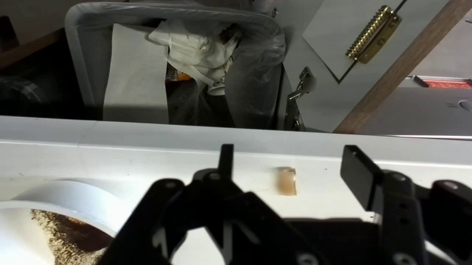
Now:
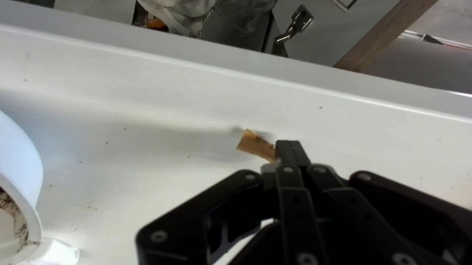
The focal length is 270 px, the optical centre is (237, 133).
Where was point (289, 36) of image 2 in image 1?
[299, 94]
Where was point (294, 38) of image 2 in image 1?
[303, 96]
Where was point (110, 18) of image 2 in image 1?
[148, 80]
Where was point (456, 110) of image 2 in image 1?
[429, 158]
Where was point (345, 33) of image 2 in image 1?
[339, 104]
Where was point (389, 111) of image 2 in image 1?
hidden
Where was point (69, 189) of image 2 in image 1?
hidden
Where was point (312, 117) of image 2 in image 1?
[321, 176]
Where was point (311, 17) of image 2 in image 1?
[314, 79]
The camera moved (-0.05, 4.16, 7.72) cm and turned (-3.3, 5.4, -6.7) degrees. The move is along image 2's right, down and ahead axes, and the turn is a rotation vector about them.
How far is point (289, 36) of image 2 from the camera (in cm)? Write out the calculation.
Same point in image 1: (299, 94)
Lens distortion: small
Corrected for the turn = (299, 94) rotated by (3.3, -5.4, 6.7) degrees = (278, 85)
Parallax in y = 85 - 36 = 49 px
Pixels from centre = 85 - 133 = -48 px
Depth = (focal length * move down - pixels from centre * move ahead) / parallax = (270 * 4.16 - (-48) * 7.72) / 49 = (1123.2 - (-370.56)) / 49 = 1493.76 / 49 = 30.5 cm
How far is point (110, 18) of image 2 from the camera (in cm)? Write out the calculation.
Same point in image 1: (148, 80)
Lens distortion: small
Corrected for the turn = (148, 80) rotated by (3.3, -5.4, 6.7) degrees = (126, 49)
Parallax in y = 49 - 18 = 31 px
Pixels from centre = 49 - 133 = -84 px
Depth = (focal length * move down - pixels from centre * move ahead) / parallax = (270 * 4.16 - (-84) * 7.72) / 31 = (1123.2 - (-648.48)) / 31 = 1771.68 / 31 = 57.2 cm
